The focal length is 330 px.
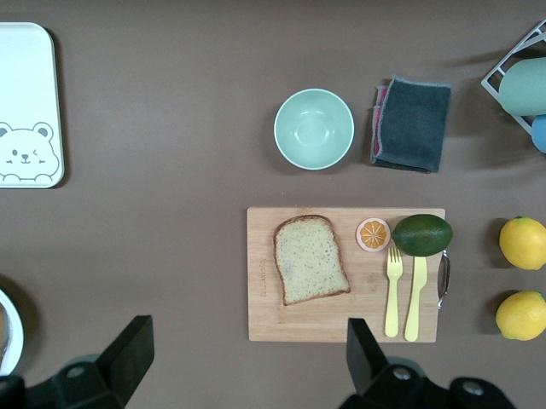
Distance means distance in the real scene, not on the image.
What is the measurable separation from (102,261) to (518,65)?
0.73 m

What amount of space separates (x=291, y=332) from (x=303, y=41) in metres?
0.50

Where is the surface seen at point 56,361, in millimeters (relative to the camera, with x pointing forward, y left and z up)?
(616, 411, -294)

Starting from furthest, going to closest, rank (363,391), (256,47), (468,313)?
(468,313) → (256,47) → (363,391)

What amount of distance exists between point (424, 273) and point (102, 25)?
2.227 feet

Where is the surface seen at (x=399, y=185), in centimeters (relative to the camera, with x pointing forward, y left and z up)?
(55.8, -21.1, 3.5)

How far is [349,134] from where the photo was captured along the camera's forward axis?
19.85 inches

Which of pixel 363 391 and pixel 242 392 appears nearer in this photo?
pixel 363 391

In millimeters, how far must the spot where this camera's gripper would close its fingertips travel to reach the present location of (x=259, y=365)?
499

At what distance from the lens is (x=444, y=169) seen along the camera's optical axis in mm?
553

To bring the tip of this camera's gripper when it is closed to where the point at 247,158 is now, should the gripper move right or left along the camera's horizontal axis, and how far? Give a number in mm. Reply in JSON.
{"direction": "left", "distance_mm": 35}

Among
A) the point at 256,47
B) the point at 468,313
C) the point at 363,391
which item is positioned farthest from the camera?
the point at 468,313

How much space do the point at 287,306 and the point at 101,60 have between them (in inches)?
20.62

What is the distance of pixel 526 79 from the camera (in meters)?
0.45

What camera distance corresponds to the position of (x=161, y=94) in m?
0.55

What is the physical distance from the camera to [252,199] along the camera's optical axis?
56.9cm

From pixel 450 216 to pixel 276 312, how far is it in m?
0.34

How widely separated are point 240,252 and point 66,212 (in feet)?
1.04

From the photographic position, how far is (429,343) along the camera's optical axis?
0.59 metres

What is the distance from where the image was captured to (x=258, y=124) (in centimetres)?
55.4

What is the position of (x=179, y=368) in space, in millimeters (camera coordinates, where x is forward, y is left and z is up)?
(610, 178, -303)

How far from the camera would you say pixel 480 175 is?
21.74 inches

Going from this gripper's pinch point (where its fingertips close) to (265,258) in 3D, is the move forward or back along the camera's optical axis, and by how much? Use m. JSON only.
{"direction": "forward", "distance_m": 0.403}

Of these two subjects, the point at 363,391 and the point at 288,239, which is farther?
the point at 288,239

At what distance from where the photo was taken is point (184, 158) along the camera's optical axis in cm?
56.4

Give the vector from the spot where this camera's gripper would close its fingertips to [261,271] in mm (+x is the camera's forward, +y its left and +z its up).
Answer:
(406, 13, -53)
